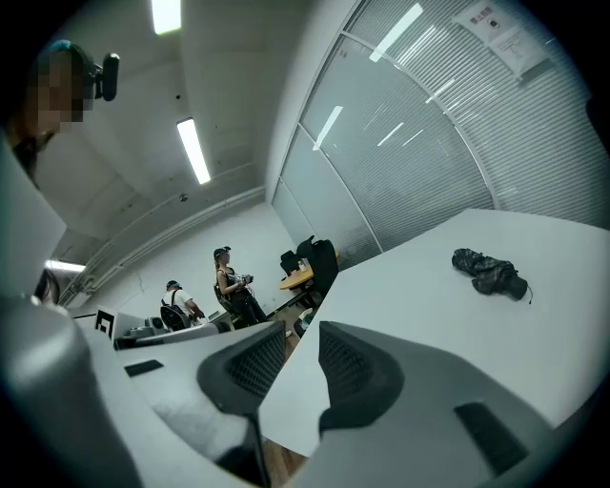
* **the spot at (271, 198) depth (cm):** 300.9
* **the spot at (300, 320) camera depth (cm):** 115.1
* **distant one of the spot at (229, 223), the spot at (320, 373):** spot at (229, 223)
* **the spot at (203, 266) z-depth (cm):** 265.7
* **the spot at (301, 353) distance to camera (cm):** 42.2
